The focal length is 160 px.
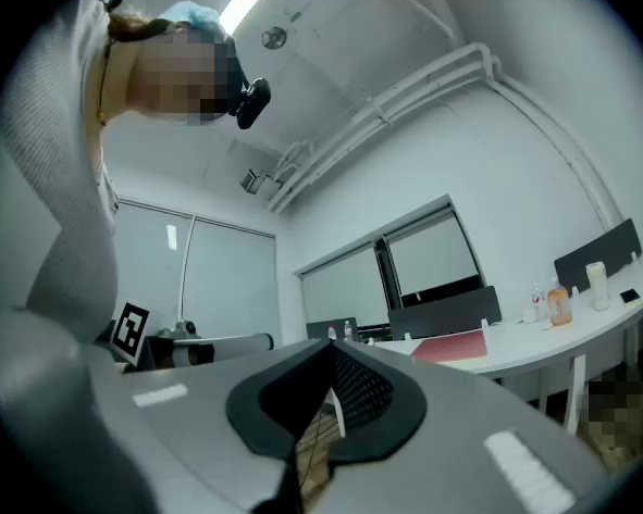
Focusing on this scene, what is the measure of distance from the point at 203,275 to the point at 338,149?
2.049 m

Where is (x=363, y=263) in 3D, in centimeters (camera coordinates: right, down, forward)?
(45.1, 6.9, 170.5)

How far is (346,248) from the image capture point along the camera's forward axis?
180.9 cm

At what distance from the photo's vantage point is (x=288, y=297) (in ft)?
7.246

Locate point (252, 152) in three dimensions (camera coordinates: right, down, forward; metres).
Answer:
(-1.281, -1.918, 2.644)

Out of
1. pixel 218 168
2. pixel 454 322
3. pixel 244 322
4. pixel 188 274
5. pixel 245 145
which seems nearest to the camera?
pixel 454 322

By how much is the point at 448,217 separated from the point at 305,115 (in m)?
2.255

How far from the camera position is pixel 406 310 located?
110.6 cm

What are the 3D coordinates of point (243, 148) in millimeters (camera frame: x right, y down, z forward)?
(-1429, -1950, 2522)

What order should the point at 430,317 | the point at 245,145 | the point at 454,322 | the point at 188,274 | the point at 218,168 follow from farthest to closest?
the point at 245,145 > the point at 218,168 > the point at 188,274 > the point at 430,317 > the point at 454,322

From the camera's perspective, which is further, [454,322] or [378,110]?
[378,110]

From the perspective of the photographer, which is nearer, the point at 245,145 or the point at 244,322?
the point at 244,322

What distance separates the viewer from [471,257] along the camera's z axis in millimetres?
1003

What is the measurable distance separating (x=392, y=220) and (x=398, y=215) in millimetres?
71

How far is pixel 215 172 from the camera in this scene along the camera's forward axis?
208.4 cm

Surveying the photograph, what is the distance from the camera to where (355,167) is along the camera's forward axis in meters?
1.827

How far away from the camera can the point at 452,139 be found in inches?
40.03

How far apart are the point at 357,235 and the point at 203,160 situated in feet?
8.203

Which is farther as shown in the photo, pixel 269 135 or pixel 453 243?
pixel 269 135

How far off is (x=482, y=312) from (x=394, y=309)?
2.567 feet

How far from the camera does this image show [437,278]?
3.879 feet

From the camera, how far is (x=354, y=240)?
5.475ft

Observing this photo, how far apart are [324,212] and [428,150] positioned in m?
1.365
